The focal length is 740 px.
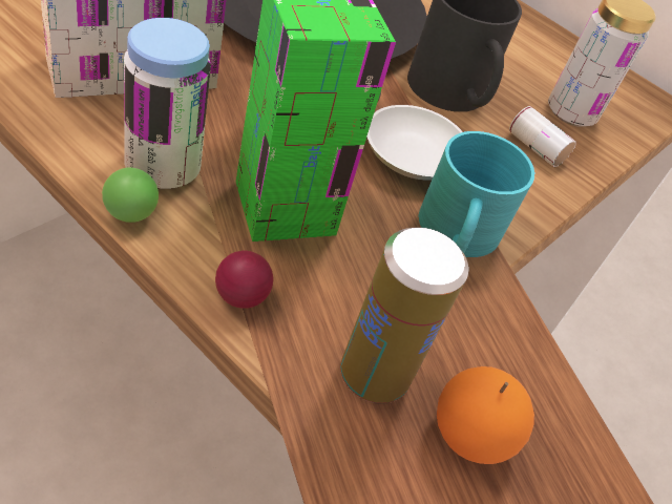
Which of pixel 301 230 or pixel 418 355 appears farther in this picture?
pixel 301 230

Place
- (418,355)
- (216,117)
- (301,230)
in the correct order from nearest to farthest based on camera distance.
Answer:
(418,355) < (301,230) < (216,117)

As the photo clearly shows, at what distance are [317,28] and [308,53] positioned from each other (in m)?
0.018

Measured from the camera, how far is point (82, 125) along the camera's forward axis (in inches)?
25.79

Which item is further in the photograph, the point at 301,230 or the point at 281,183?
the point at 301,230

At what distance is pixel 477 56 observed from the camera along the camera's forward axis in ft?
2.420

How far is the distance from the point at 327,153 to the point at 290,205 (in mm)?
56

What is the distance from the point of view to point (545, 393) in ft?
1.855

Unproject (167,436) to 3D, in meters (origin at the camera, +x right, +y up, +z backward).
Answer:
(-0.298, -0.326, -1.312)

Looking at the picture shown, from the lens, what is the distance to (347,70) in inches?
19.59

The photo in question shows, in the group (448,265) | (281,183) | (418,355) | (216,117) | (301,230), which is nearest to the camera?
(448,265)

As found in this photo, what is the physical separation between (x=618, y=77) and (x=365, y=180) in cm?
30.0

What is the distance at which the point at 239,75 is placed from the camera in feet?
2.466

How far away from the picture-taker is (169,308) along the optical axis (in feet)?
1.852

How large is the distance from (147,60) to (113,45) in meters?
0.144

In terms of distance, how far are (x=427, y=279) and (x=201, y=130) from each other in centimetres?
25.7

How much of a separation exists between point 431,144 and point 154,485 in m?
0.821

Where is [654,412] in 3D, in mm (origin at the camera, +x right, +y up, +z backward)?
(677, -340, -1577)

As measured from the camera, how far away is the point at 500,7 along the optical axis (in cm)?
77.5

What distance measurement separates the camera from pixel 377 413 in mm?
523

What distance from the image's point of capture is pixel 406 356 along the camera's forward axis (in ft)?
1.576

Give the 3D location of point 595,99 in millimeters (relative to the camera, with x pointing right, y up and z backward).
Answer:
(275, 161, -784)
